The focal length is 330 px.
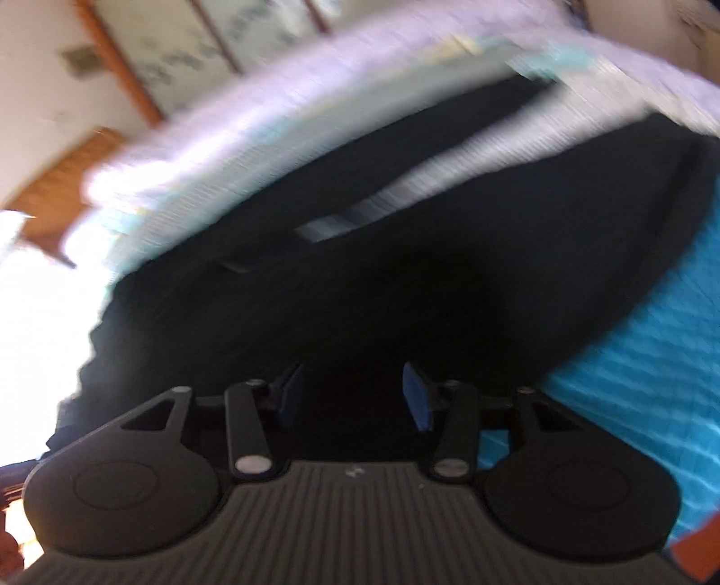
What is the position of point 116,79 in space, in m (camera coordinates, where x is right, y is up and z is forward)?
(-1.765, 1.567, 1.508)

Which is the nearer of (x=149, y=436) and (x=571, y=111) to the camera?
(x=149, y=436)

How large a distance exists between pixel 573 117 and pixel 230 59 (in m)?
2.205

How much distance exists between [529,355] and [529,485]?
0.107 m

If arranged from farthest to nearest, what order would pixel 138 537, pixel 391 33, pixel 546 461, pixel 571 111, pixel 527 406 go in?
pixel 391 33 > pixel 571 111 > pixel 527 406 > pixel 546 461 > pixel 138 537

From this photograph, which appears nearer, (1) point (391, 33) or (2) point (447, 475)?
(2) point (447, 475)

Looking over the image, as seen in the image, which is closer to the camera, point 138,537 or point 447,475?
point 138,537

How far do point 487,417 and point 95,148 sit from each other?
2132 mm

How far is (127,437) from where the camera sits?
0.057 m

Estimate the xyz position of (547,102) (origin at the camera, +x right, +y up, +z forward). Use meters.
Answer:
(0.184, 0.197, 0.257)

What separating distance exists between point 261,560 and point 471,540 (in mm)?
32

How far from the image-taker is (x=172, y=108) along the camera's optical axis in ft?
5.799

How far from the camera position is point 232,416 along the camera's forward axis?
0.074 m

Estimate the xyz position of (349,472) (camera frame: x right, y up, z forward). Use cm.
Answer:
(-0.3, -3.2, 5.7)

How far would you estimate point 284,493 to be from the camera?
0.051 metres

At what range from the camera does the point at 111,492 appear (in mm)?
41

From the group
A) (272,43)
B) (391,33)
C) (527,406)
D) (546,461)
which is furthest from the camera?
(272,43)

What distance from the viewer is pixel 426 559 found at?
0.124 feet

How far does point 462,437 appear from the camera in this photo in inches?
2.67

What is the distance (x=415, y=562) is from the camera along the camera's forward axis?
0.123ft

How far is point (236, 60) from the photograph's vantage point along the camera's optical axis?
5.323ft

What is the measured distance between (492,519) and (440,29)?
1.065m

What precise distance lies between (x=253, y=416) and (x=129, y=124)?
2669mm
